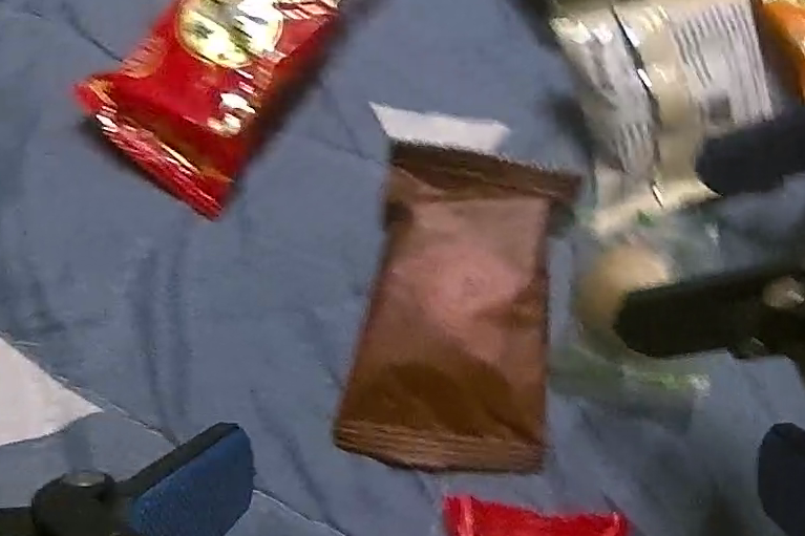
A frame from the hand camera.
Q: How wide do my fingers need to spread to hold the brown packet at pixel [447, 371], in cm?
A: 5 centimeters
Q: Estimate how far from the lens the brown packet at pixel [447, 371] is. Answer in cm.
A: 20 centimeters
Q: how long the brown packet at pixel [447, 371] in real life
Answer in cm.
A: 9 centimeters
